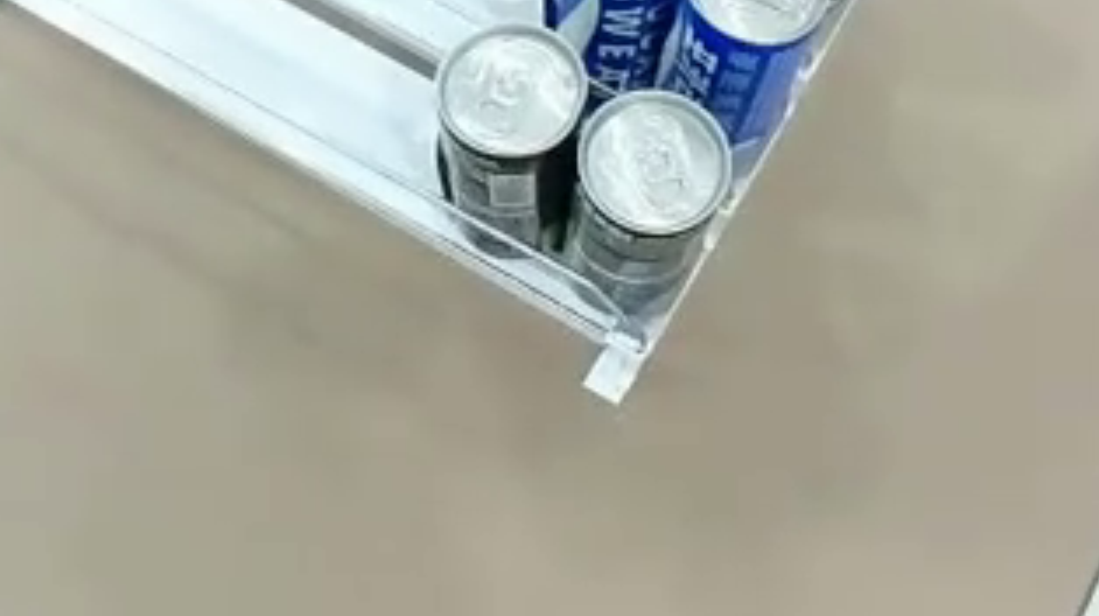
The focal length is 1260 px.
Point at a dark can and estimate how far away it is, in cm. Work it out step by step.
Pixel: (652, 148)
Edges: (577, 171), (705, 228)
Apparent size = √((705 − 577)² + (228 − 171)²) = 140 px
True size ≈ 4.7 cm
Distance = focal length × true size ÷ apparent size = 1260 × 4.7 ÷ 140 = 42.3 cm
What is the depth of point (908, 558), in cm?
50.3
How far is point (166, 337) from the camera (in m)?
0.531
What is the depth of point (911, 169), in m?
0.552
